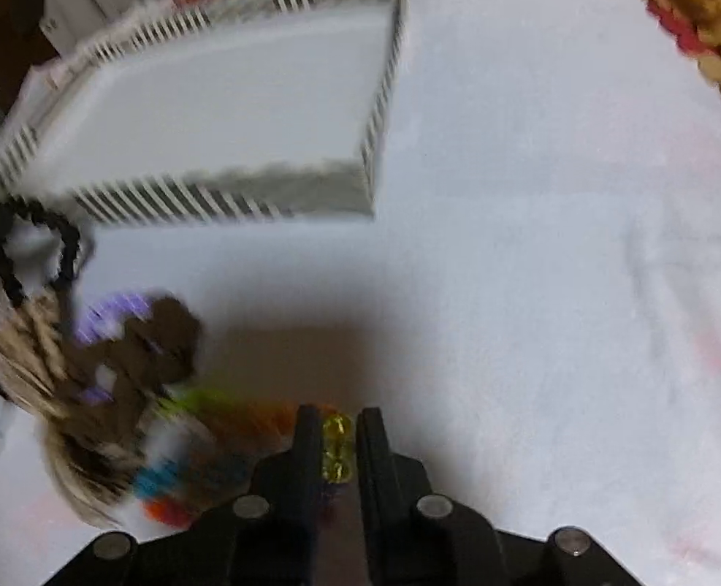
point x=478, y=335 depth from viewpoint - 7.1in
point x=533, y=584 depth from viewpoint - 2.5in
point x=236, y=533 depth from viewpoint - 2.7in
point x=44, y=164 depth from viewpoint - 12.9in
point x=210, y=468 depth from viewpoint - 6.4in
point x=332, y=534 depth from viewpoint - 5.9in
